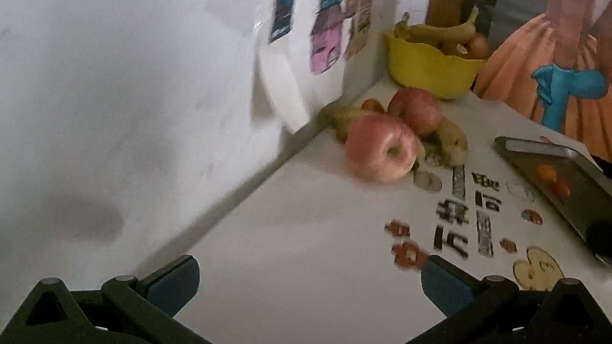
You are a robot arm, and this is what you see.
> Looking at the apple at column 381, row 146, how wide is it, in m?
0.07
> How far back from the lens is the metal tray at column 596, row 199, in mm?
369
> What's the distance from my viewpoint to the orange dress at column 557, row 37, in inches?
29
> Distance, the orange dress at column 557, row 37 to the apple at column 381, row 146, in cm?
85
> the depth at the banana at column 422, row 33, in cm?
62
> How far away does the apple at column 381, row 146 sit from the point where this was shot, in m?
0.30
